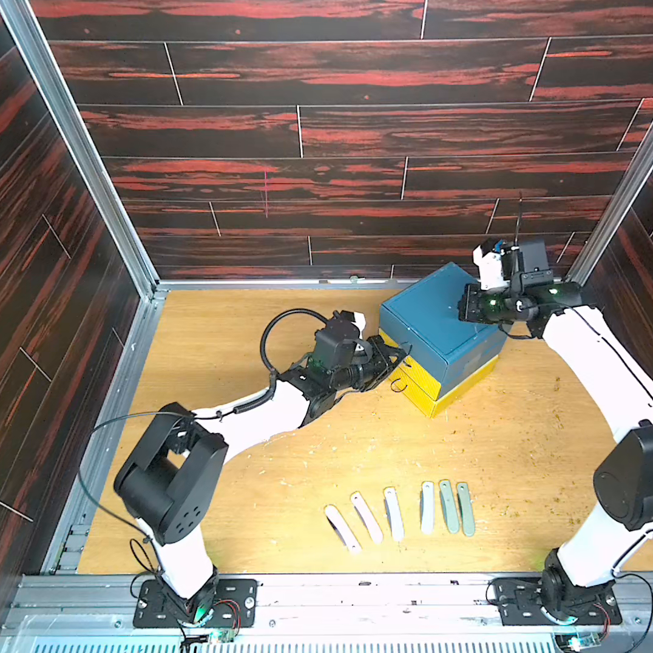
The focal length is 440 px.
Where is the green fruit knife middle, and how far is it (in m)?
(446, 499), 0.859 m
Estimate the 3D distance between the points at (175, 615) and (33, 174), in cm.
79.3
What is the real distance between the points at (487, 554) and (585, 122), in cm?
86.4
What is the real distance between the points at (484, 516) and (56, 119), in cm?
113.1
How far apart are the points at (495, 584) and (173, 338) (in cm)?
89.6
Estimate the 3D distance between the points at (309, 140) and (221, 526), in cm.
78.6
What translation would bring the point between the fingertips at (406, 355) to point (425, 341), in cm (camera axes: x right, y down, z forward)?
3.2, -2.8, -2.6
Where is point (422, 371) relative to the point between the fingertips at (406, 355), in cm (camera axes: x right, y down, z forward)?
3.6, 3.4, 2.3
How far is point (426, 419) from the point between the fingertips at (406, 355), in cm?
19.7
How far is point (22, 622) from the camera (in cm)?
73.1
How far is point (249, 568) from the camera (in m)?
0.797
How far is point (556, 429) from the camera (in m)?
0.957
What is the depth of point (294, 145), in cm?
93.2
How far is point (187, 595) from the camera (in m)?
0.628
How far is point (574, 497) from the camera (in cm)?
86.8
